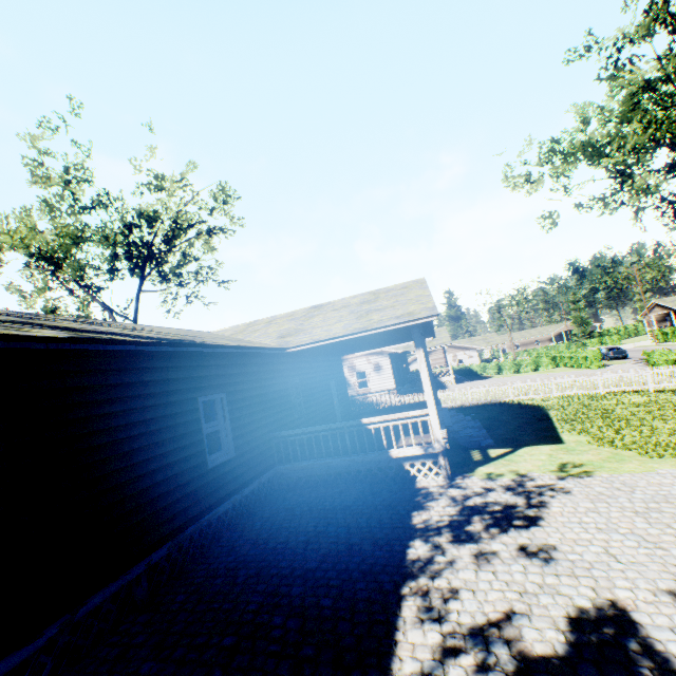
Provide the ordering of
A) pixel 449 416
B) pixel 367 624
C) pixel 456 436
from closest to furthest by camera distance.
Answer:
pixel 367 624 < pixel 456 436 < pixel 449 416

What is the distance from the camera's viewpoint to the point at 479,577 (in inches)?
196

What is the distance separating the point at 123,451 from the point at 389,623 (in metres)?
4.79

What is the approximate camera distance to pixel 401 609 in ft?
14.8

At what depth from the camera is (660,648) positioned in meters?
3.56

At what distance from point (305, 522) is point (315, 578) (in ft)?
6.76

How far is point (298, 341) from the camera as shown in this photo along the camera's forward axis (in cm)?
997

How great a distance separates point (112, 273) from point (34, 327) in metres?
26.9

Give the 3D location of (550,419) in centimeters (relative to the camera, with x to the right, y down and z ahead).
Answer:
(915, 352, 1453)

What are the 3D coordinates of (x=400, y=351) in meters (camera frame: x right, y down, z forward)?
(5.03, 1.06, 27.06)

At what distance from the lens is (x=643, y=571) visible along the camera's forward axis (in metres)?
4.72

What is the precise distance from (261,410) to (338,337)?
3.33 meters

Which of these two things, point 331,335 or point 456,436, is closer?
point 331,335

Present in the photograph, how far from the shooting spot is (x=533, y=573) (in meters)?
4.95

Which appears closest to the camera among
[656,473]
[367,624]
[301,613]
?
[367,624]

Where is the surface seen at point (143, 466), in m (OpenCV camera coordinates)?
(-3.44, 2.27, 5.97)

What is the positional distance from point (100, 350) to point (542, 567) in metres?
6.98

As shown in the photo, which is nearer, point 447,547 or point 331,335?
point 447,547

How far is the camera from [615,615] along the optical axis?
4.04 m

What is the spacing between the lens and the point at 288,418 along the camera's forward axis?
467 inches

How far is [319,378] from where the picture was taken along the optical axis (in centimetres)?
1583

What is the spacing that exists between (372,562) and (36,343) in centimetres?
568

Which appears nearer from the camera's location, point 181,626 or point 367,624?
point 367,624
